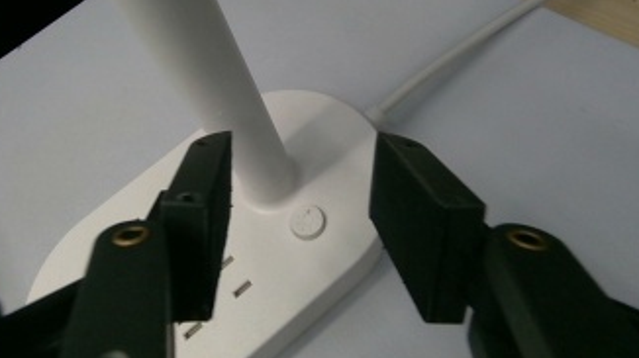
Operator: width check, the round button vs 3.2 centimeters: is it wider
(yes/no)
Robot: No.
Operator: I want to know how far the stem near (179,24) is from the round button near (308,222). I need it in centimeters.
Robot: 10.2
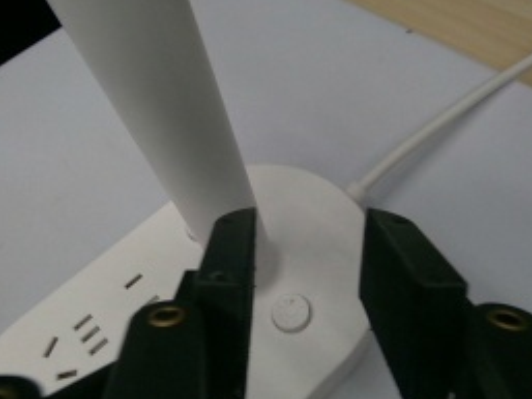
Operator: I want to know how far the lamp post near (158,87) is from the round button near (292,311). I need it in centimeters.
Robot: 10.0
